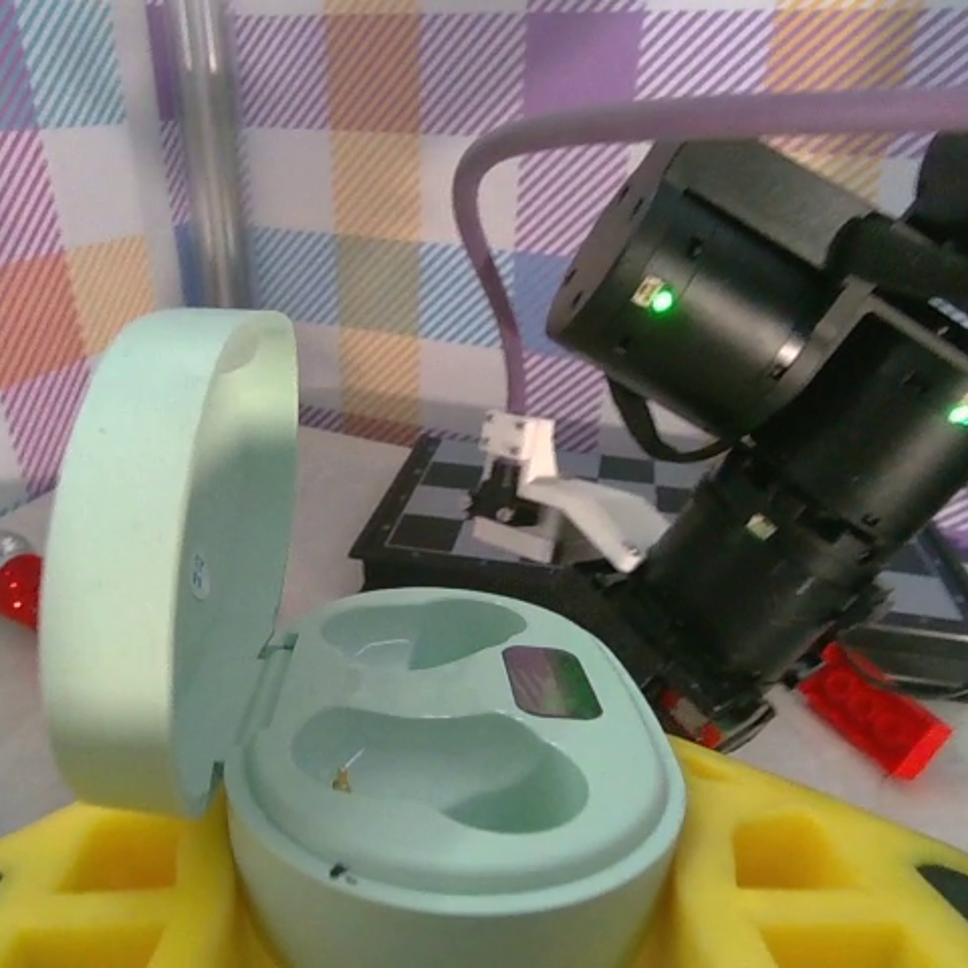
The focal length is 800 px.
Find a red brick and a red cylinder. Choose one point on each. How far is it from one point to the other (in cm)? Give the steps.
Red brick: pixel (874, 718), depth ≈ 38.2 cm
Red cylinder: pixel (7, 587), depth ≈ 43.6 cm
Gap in the image plane ≈ 45.6 cm
Depth gap = 43.6 - 38.2 = 5.4 cm
Straight-line distance = sqrt(gap in the image plane^2 + depth gap^2) = sqrt(45.6^2 + 5.4^2) = 45.9 cm
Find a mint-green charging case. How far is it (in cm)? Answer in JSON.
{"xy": [460, 779], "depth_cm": 7.0}
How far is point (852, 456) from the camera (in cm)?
20.8
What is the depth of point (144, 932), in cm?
5.5
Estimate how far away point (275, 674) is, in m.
0.079
